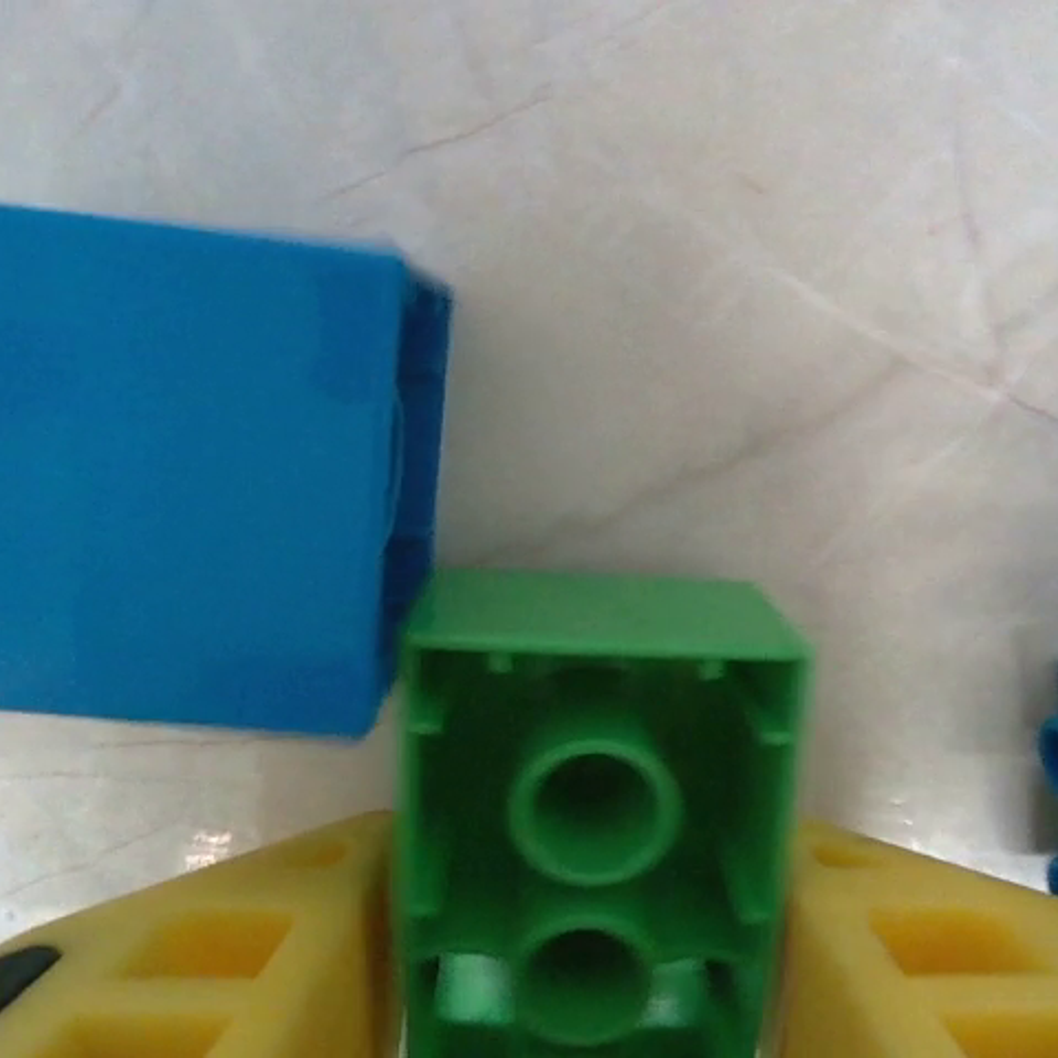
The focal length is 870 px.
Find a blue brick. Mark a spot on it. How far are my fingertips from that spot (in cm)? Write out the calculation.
Where the fingertips would meet: at (581, 859), depth ~ 9.3 cm
Blue brick: at (162, 435), depth ~ 5.4 cm
Ahead = object depth - fingertip depth = 5.4 - 9.3 = -3.9 cm
Right of the fingertips ~ -2.7 cm
Down from the fingertips ~ -4.1 cm
Distance = sqrt(ahead**2 + right**2 + down**2) = sqrt((-3.9)**2 + (-2.7)**2 + (-4.1)**2) = 6.3 cm
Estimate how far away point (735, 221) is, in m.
0.081
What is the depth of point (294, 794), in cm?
9.2
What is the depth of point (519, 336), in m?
0.082
